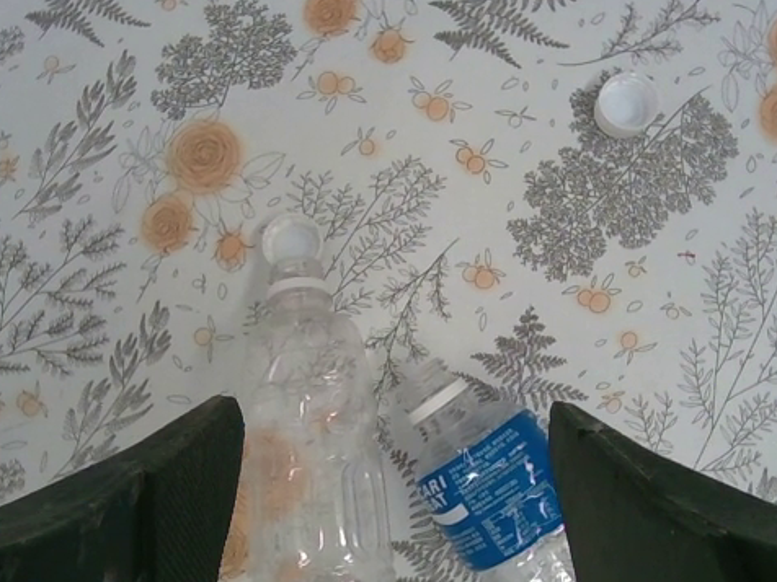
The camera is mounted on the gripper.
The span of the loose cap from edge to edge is 3.3 cm.
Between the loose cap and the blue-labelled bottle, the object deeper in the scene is the loose cap.
